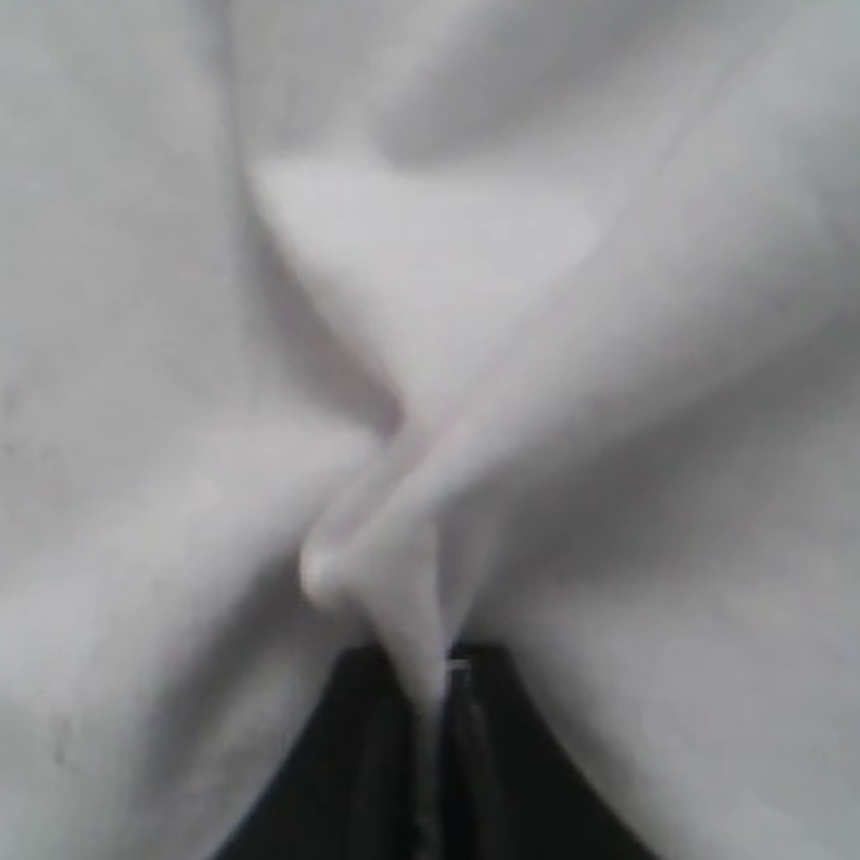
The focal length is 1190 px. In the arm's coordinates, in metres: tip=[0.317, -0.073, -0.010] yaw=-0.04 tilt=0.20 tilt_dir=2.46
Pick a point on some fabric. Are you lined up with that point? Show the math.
Fabric: pixel (179, 293)
Spot straight below the gripper: (435, 702)
Offset right in the picture: about -0.027 m
Offset up in the picture: about 0.043 m
Picture right, in the arm's axes = (cos(yaw), sin(yaw)) = (cos(-0.04), sin(-0.04)) = (0.999, -0.040)
Picture up, in the arm's axes = (-sin(yaw), cos(yaw)) = (0.040, 0.999)
Move = offset right * picture right + offset up * picture up = -0.027 * (0.999, -0.040) + 0.043 * (0.040, 0.999) = (-0.025, 0.044) m
Target = tip + move = (0.317, -0.073) + (-0.025, 0.044) = (0.292, -0.029) m
Length of the move = sqrt((-0.025)^2 + 0.044^2) = 0.051 m
Lined up (within 0.02 m)? 0.051 >= 0.02, so no
